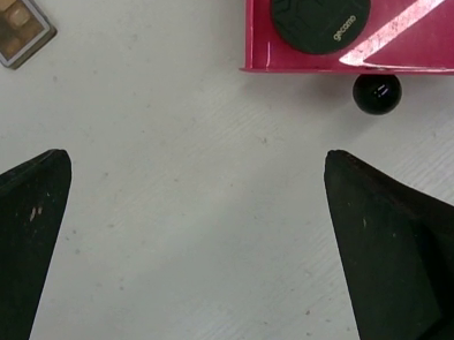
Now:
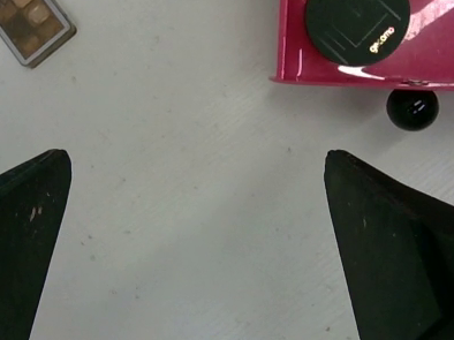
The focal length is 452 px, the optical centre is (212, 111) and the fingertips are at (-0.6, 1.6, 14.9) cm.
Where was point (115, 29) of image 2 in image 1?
[94, 29]
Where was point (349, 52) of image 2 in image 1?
[314, 41]
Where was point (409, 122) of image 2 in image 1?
[374, 106]
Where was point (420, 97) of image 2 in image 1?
[383, 81]
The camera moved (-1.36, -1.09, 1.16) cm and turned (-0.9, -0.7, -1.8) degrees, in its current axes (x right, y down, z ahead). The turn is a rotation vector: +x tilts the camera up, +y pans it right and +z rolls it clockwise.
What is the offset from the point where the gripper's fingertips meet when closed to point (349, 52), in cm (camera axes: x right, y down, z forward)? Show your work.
Match in image 1: (314, 41)
Lens distortion: small
Corrected for the turn = (314, 41) rotated by (0.9, 0.7, 1.8) degrees = (322, 37)
Parallax in x = 322 - 349 = -27 px
Pixels from centre = 322 - 212 = 110 px
Depth = (focal length × move right - pixels from centre × move ahead) / parallax = (452 × (-1.36) - 110 × 1.16) / (-27) = (-614.72 - 127.6) / (-27) = -742.32 / (-27) = 27.5 cm
Right of the camera = (x - centre x) × depth / focal length = (349 - 212) × 27.5 / 452 = 8.3 cm
Down from the camera = (y - centre y) × depth / focal length = (52 - 111) × 27.5 / 452 = -3.6 cm
From the fingertips = (right, down, depth) - fingertips = (8.3, -3.6, 27.5) - (-0.6, 1.6, 14.9) = (8.9, -5.2, 12.6) cm
Between the fingers? no
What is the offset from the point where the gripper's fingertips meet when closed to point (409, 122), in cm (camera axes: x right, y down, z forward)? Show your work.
Match in image 1: (374, 106)
Lens distortion: small
Corrected for the turn = (374, 106) rotated by (0.9, 0.7, 1.8) degrees = (380, 104)
Parallax in x = 380 - 409 = -29 px
Pixels from centre = 380 - 212 = 168 px
Depth = (focal length × move right - pixels from centre × move ahead) / parallax = (452 × (-1.36) - 168 × 1.16) / (-29) = (-614.72 - 194.88) / (-29) = -809.6 / (-29) = 27.9 cm
Right of the camera = (x - centre x) × depth / focal length = (409 - 212) × 27.9 / 452 = 12.2 cm
Down from the camera = (y - centre y) × depth / focal length = (122 - 111) × 27.9 / 452 = 0.7 cm
From the fingertips = (right, down, depth) - fingertips = (12.2, 0.7, 27.9) - (-0.6, 1.6, 14.9) = (12.8, -0.9, 13.0) cm
Between the fingers? no
